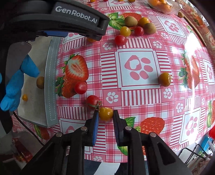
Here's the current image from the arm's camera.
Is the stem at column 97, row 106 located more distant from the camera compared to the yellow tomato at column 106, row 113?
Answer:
Yes
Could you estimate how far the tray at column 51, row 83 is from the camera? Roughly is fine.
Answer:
0.16 m
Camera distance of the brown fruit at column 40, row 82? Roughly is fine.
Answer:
0.14 m
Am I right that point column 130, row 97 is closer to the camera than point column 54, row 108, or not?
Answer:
Yes
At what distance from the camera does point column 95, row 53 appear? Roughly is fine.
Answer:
0.15 m
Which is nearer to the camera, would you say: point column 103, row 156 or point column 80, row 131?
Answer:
Point column 80, row 131
